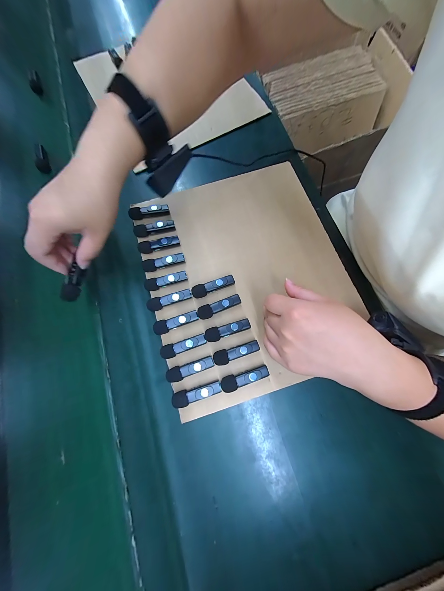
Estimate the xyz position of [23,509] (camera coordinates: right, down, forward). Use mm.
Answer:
(-614, 664, 596)

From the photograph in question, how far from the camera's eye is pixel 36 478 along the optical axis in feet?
2.151

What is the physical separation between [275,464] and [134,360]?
0.747 feet

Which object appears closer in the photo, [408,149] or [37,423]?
[408,149]

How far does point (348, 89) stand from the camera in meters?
0.514

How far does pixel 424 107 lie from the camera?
150mm

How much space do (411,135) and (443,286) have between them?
135 millimetres

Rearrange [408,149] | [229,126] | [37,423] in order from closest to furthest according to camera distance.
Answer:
1. [408,149]
2. [229,126]
3. [37,423]

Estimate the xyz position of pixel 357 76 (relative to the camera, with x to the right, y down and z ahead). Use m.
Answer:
(0.363, -0.589, 0.516)

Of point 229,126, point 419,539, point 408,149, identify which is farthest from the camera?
point 229,126

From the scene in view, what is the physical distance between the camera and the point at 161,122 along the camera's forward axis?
202 mm

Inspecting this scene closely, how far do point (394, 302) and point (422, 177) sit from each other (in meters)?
0.132

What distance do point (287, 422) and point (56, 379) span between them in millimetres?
1137

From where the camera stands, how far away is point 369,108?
20.92 inches

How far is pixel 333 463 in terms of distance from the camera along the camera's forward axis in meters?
0.241

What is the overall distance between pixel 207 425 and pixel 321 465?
0.492ft

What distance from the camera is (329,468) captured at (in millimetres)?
240

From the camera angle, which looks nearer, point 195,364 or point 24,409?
point 195,364

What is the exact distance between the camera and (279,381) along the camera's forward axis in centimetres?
26.1

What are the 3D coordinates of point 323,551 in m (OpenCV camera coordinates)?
(0.116, 0.295, 0.221)

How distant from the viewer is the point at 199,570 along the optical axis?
216 millimetres

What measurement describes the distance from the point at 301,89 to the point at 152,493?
0.901 metres
